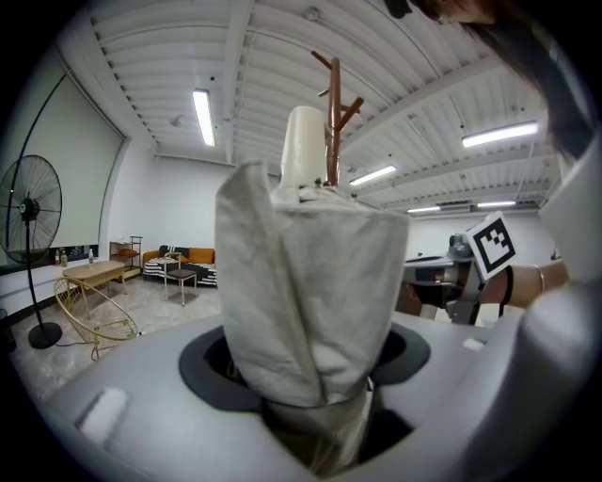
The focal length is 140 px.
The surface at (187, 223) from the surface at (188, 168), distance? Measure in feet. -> 4.1
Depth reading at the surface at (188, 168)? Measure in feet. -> 7.9
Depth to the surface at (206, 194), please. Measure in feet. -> 8.6
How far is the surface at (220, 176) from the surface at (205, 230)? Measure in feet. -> 4.1
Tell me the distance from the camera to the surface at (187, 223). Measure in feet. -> 8.0
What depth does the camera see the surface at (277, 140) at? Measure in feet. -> 7.4
